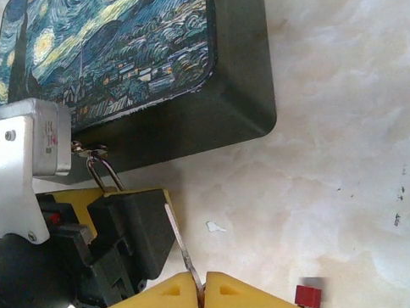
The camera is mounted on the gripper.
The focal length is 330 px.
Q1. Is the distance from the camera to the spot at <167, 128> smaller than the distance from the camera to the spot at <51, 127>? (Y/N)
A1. N

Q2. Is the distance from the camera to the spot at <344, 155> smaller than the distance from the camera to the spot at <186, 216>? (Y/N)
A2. Y

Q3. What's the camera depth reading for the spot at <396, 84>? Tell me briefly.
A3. Looks like 194 mm.

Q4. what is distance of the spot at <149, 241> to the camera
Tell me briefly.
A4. 203 mm.

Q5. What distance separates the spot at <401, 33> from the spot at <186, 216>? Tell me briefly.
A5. Roughly 183 mm.

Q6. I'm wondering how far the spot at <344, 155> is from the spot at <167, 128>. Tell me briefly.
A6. Around 108 mm.

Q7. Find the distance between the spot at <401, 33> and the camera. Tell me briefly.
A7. About 200 mm from the camera.

